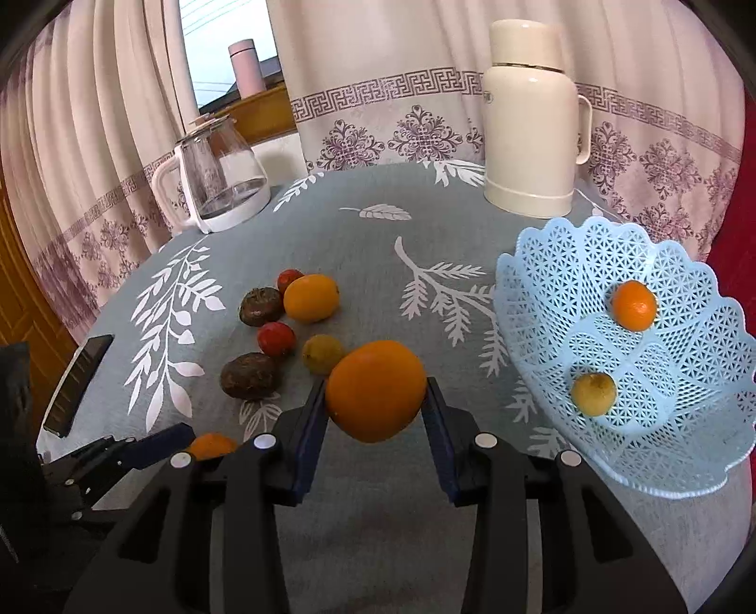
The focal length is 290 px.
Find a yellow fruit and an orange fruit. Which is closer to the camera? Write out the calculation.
Yellow fruit: pixel (311, 299), depth ≈ 21.6 cm
Orange fruit: pixel (376, 387), depth ≈ 10.6 cm
Compare the depths: 10.6 < 21.6
Answer: orange fruit
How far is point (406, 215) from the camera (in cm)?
32.9
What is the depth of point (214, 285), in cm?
30.6
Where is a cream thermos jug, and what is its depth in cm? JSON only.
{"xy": [534, 109], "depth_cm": 21.9}
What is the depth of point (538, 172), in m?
0.27
